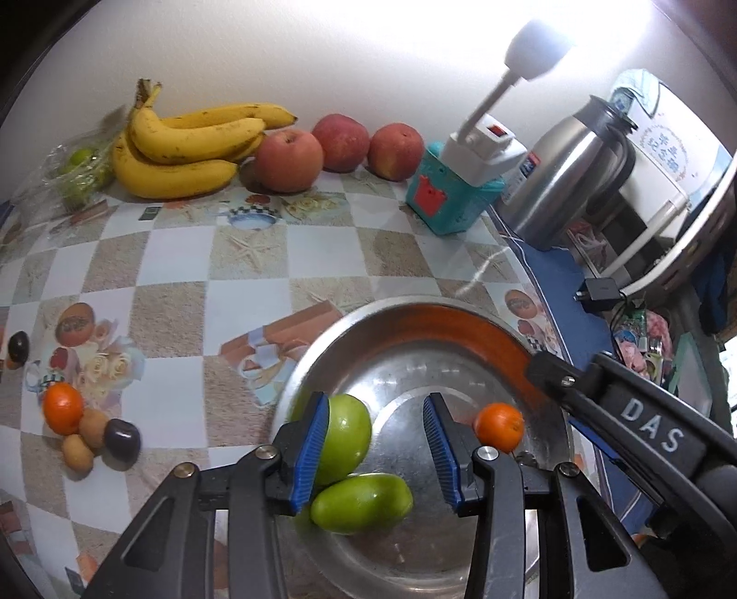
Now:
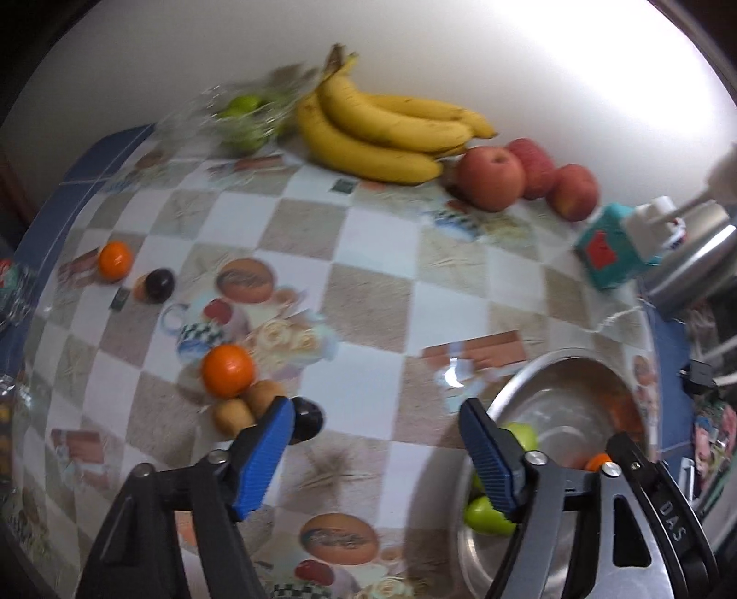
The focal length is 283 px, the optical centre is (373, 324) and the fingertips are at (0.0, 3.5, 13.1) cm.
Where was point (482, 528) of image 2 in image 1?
[335, 528]
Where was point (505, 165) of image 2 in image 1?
[296, 142]
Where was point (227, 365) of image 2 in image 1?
[58, 402]
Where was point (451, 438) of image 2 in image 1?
[268, 433]
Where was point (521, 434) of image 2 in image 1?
[339, 408]
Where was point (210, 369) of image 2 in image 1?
[47, 409]
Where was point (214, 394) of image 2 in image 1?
[58, 433]
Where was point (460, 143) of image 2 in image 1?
[251, 137]
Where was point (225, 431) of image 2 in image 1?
[74, 469]
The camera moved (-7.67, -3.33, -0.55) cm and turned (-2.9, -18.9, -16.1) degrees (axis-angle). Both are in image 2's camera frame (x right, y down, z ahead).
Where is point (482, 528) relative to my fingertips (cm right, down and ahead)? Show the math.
In image 1: (335, 528)
Lens distortion: too large to triangulate
Estimated depth ~ 13.6 cm
Right of the camera ~ 7.0 cm
Down from the camera ~ 13.0 cm
From the fingertips = (right, down, depth) - fingertips = (7.0, 13.0, 13.6) - (0.0, 3.5, 13.1) = (7.0, 9.5, 0.5) cm
Is that point where the fingertips would close? no
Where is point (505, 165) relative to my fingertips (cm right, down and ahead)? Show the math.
In image 1: (296, 142)
Lens distortion: too large to triangulate
Estimated depth ~ 22.3 cm
Right of the camera ~ 12.9 cm
Down from the camera ~ -15.6 cm
From the fingertips = (right, down, depth) - fingertips = (12.9, -15.6, 22.3) - (0.0, 3.5, 13.1) = (12.9, -19.1, 9.2) cm
Is that point where the fingertips would close? no
